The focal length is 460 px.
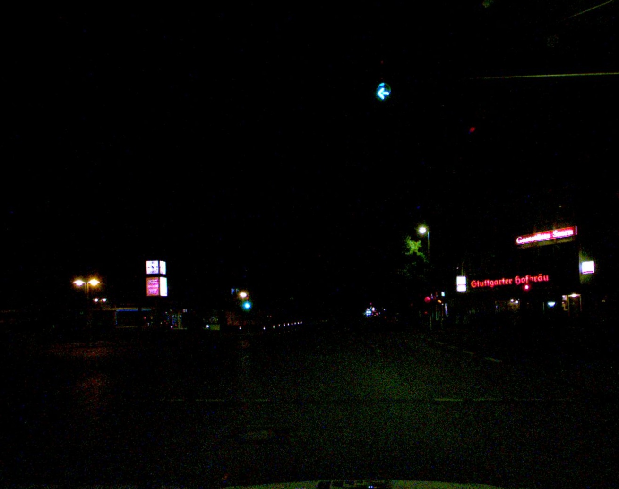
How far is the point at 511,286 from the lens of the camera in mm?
35445

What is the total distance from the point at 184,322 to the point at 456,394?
49439mm

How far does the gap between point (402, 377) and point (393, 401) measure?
2.78m

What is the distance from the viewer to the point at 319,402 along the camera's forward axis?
7555 mm

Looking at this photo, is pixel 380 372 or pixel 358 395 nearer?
pixel 358 395

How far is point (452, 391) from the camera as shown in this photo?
843cm

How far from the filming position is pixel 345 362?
13911mm

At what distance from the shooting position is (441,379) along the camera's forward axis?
9.83 m

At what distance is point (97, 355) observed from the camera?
2011 cm

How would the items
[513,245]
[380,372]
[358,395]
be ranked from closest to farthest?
[358,395] < [380,372] < [513,245]

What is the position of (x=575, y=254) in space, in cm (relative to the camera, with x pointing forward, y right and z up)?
(3152, 1904, -63)

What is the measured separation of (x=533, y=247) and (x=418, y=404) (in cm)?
3140

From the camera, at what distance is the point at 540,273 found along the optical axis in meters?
33.4

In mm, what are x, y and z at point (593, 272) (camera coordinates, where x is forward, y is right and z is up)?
(31950, 20792, -1962)

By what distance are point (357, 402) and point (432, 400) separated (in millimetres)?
1324

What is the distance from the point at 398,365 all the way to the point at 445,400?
17.7 feet

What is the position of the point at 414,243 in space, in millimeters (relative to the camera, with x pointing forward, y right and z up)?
(38509, 8951, 87)

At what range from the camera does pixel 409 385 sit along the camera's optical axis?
9.03 m

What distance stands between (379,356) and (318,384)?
6713 millimetres

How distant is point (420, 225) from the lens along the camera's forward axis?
3876cm

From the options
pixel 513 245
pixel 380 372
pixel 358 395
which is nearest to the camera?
pixel 358 395
